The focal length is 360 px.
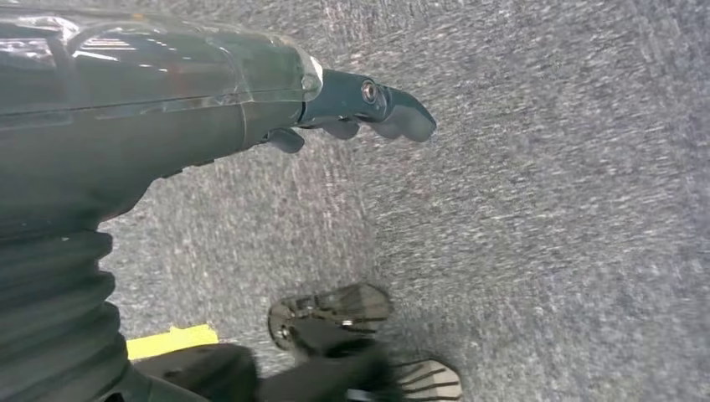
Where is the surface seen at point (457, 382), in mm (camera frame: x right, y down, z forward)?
(132, 229, 464)

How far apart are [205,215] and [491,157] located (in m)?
0.42

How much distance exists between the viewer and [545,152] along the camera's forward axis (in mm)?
468

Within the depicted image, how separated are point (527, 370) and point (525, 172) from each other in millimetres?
253

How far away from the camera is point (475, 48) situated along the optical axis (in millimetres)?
493

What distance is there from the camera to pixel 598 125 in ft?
1.51

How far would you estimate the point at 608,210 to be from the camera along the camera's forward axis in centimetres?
45.1

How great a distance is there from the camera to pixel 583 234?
1.491 ft

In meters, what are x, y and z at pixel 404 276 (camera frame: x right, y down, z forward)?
(0.067, 0.098, 0.489)

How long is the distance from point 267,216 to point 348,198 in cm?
12.4

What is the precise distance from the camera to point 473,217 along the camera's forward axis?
47.9cm

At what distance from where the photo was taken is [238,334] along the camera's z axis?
53.6cm

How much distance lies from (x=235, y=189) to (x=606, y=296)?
520 millimetres

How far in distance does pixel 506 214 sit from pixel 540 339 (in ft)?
0.53

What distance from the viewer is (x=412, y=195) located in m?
0.49

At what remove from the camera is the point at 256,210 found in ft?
1.76

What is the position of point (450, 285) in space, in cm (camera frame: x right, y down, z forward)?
(12.6, 10.7, 47.8)

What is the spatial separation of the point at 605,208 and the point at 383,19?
39.0 cm
